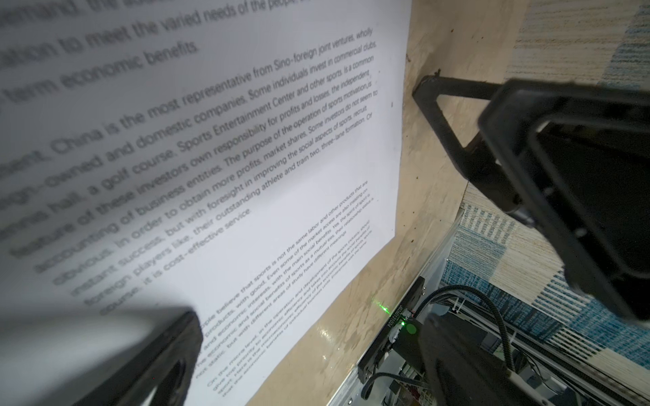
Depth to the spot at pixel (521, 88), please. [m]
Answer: 0.076 metres
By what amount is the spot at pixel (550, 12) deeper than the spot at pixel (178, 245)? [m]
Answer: 0.232 metres
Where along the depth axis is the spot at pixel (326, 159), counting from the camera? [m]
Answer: 0.116 metres
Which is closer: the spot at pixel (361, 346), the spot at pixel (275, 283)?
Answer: The spot at pixel (275, 283)
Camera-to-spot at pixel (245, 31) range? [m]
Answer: 0.068 metres
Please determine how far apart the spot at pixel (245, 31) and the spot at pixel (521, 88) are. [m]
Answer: 0.092 metres
